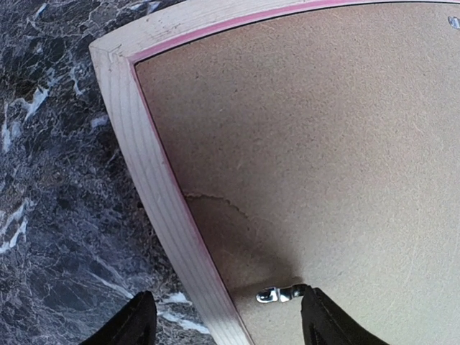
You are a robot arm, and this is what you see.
From the tips of the fingers, how far is it to the small metal turn clip? Use a full sentence. -> The gap between the jaw tips and the small metal turn clip is about 2.9 cm.
